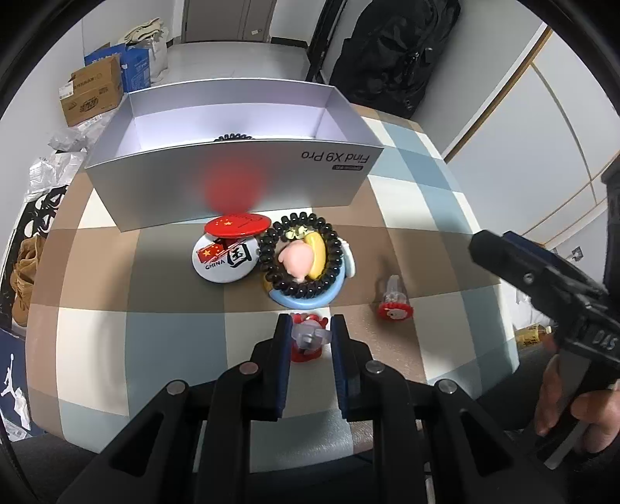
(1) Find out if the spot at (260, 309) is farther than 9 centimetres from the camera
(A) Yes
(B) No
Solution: (A)
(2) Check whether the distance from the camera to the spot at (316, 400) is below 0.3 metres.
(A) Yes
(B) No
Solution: (A)
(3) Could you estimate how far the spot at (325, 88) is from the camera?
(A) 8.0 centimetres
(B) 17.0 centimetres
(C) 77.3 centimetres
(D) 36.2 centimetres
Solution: (B)
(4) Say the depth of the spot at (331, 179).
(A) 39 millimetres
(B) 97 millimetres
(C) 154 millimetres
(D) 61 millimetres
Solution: (C)
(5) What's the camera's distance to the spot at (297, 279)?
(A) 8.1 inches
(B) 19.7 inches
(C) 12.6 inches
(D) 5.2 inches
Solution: (D)
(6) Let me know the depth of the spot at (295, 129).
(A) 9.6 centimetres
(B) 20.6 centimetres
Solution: (B)
